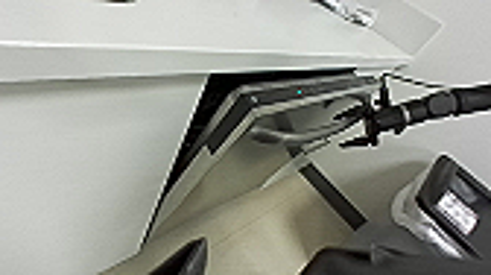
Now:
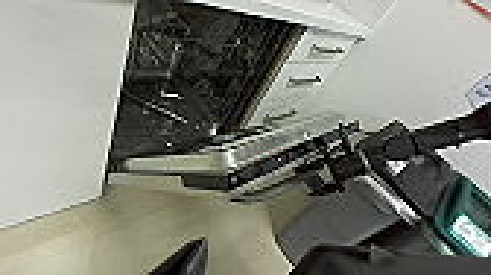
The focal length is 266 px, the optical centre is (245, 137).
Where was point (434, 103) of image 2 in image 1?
hidden
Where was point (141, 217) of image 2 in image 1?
hidden
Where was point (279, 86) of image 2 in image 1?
hidden
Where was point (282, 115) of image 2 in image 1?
hidden
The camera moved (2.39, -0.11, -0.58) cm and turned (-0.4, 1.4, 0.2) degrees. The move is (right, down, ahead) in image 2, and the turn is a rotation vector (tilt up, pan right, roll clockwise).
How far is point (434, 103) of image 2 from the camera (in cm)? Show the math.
Same point in image 1: hidden, so can't triangulate
Estimated depth ≈ 120.0 cm
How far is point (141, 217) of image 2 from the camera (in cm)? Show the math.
Same point in image 1: hidden, so can't triangulate
Estimated depth ≈ 110.4 cm
